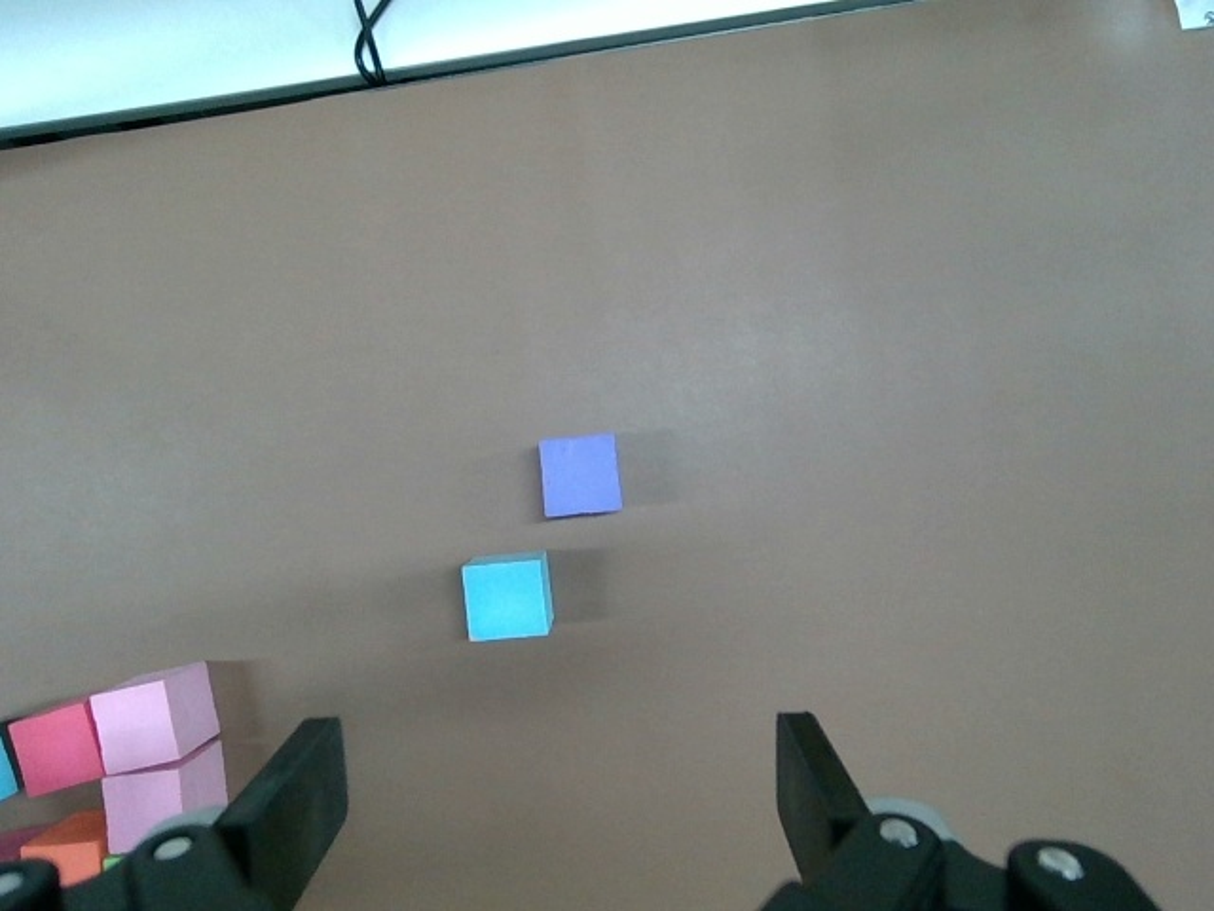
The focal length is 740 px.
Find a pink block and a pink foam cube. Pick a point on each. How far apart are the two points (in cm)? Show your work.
Pink block: at (158, 716), depth: about 56.0 cm
Pink foam cube: at (57, 750), depth: about 56.1 cm
Offset in the image plane: about 8.2 cm
Depth offset = 56.1 - 56.0 = 0.1 cm
Distance = sqrt(offset in the image plane^2 + depth offset^2) = sqrt(8.2^2 + 0.1^2) = 8.2 cm
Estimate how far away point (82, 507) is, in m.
0.62
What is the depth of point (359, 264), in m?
0.62
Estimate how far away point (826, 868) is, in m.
0.10
